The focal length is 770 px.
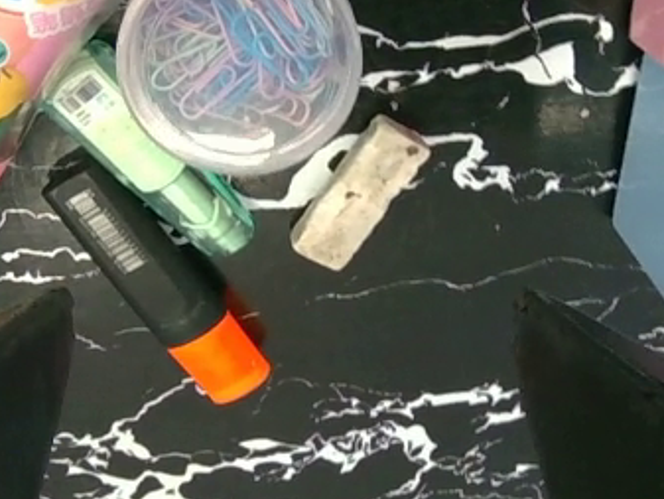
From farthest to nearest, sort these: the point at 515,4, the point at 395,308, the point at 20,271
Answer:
the point at 395,308 > the point at 20,271 > the point at 515,4

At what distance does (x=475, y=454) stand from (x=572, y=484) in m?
0.238

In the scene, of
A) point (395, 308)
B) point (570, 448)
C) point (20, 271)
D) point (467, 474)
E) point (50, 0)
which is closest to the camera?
point (570, 448)

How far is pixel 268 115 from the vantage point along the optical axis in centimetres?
19.9

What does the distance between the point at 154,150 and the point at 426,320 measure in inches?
5.07

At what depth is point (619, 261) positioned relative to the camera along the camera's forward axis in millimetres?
301

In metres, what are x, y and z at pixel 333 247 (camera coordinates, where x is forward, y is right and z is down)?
(0.267, 0.000, -0.001)

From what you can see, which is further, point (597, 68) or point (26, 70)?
point (597, 68)

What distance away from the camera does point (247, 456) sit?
33.6 cm

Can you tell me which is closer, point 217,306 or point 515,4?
point 515,4

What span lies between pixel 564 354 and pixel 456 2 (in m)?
0.145

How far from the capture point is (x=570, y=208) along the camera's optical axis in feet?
0.933

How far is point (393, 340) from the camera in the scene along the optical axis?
30.9 centimetres

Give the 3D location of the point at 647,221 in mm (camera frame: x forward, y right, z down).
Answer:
(259, 104, -9)

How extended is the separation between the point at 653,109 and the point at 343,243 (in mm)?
108

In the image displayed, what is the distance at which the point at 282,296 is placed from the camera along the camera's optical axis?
29.0cm

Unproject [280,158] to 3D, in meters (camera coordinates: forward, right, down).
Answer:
(0.201, -0.014, -0.024)

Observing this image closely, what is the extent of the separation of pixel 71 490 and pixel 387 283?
167 millimetres

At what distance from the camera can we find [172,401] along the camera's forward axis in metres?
0.313

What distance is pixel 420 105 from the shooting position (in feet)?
0.831

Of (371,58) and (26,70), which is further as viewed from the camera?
(371,58)

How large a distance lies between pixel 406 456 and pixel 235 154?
0.197 meters

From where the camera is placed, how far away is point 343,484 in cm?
35.3
